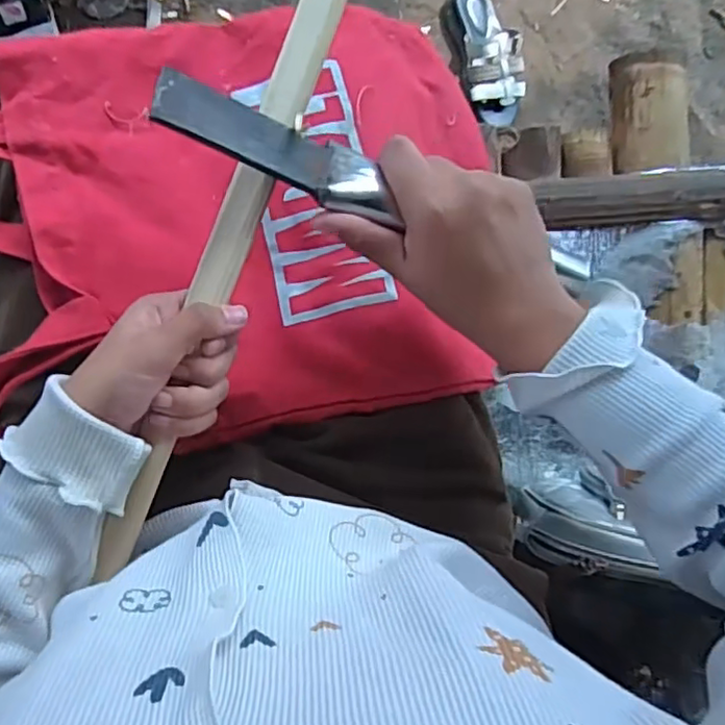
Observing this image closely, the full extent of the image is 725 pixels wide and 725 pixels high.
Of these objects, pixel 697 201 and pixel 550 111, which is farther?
pixel 550 111

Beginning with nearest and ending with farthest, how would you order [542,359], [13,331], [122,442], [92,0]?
[122,442] < [542,359] < [13,331] < [92,0]

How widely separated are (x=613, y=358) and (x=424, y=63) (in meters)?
0.320

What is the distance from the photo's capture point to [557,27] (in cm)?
123.9

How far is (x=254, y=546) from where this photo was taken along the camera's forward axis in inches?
12.38

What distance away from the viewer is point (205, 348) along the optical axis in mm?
336

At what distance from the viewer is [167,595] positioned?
285 millimetres

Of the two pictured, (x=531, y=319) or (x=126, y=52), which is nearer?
(x=531, y=319)

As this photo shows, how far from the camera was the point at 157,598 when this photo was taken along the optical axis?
28.3cm

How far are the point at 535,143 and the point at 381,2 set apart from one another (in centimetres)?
71.1

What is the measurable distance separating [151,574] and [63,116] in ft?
0.983

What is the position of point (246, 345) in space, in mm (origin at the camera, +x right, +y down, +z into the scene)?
(-80, -11, 438)

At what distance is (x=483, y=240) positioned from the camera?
13.74 inches

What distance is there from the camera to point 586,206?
0.606 metres

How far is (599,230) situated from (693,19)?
0.983 metres

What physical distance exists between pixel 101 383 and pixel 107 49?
24.9 centimetres

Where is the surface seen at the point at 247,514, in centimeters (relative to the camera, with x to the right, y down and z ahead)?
(-5.8, 7.6, 32.3)

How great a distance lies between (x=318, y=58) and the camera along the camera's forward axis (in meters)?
0.347

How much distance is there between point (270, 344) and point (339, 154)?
139 millimetres

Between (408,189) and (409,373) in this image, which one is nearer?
(408,189)

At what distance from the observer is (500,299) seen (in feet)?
1.178

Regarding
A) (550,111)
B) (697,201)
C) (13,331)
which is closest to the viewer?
(13,331)

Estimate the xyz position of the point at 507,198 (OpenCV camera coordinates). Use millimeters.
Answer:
(73, -85, 356)
